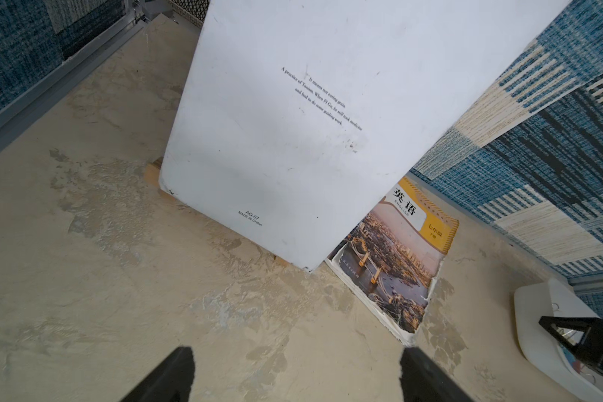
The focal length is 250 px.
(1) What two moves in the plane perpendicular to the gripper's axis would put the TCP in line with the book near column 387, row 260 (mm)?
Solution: Right 137 mm / down 142 mm
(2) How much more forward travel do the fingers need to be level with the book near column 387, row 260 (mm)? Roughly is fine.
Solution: 257 mm
